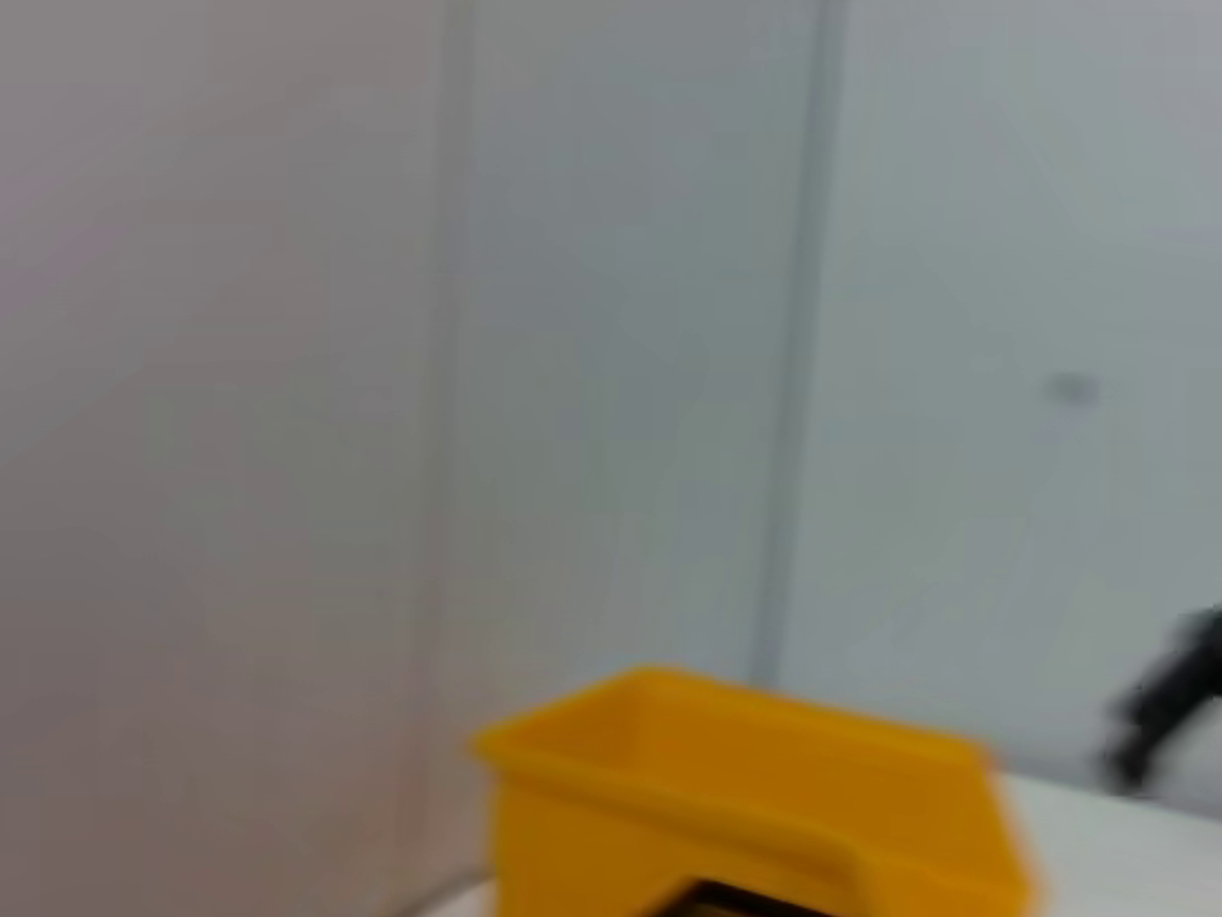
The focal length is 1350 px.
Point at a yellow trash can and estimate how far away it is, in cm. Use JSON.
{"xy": [741, 811], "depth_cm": 51.1}
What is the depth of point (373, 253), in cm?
60.0
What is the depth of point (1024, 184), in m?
0.90
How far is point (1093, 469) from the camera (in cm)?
90.2
